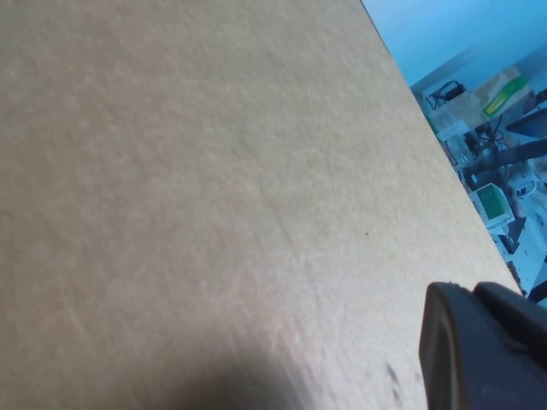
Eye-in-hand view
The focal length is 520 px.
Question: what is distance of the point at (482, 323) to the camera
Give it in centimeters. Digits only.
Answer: 9.5

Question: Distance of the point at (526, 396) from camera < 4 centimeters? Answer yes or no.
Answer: No.

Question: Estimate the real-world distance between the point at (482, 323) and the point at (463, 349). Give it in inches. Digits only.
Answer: 0.4

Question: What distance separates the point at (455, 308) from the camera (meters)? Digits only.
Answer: 0.100

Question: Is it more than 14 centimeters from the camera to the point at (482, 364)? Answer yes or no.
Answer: No.

